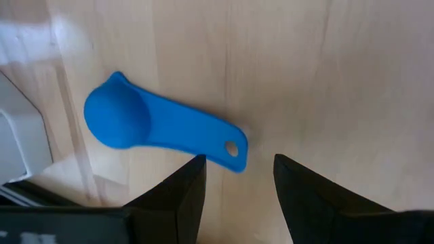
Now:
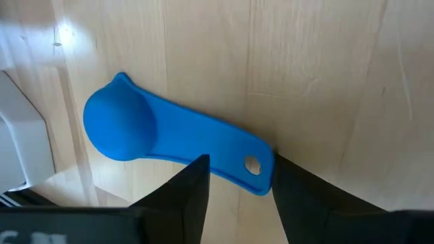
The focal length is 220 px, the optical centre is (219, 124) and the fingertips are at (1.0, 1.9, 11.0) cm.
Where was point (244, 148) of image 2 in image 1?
[224, 136]
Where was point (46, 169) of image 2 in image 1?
[44, 161]
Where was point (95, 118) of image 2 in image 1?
[96, 113]
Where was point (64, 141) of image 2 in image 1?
[62, 134]
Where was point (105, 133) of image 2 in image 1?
[105, 126]
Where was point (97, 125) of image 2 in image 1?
[98, 119]
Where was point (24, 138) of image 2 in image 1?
[24, 132]
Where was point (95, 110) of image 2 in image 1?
[95, 106]
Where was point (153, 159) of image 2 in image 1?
[148, 148]
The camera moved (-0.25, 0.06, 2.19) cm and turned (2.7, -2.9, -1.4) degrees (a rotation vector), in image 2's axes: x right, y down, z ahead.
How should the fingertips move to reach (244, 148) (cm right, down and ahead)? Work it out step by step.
Same point in image 1: (224, 136)
Lens distortion: small
With the camera's turn undone = (224, 136) rotated by (-2.7, 2.9, 1.4) degrees = (235, 147)
Parallax in x = 235 - 244 = -9 px, too small to triangulate
Depth ≈ 10.7 cm
Right of the camera = (x - centre x) · depth / focal length = (244 - 219) · 10.7 / 220 = 1.2 cm
Down from the camera = (y - centre y) · depth / focal length = (148 - 124) · 10.7 / 220 = 1.2 cm
Offset = (right, down, depth) - fingertips = (1.2, 1.2, 10.7) - (1.0, 1.9, 11.0) = (0.2, -0.7, -0.3) cm
Would the fingertips close on that exact spot? yes
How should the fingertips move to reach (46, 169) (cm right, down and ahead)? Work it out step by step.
Same point in image 1: (44, 161)
Lens distortion: small
With the camera's turn undone = (44, 161) rotated by (-2.7, 2.9, 1.4) degrees = (59, 166)
Parallax in x = 59 - 46 = 13 px
Pixels from centre = 59 - 219 = -160 px
Depth = (focal length · move right - pixels from centre · move ahead) / parallax = (220 · (-0.25) - (-160) · 2.19) / 13 = (-55 - (-350.4)) / 13 = 295.4 / 13 = 22.7 cm
Right of the camera ≈ -18.0 cm
Down from the camera ≈ 4.8 cm
Offset = (right, down, depth) - fingertips = (-18.0, 4.8, 22.7) - (1.0, 1.9, 11.0) = (-19.0, 2.9, 11.7) cm
Would the fingertips close on that exact spot? no
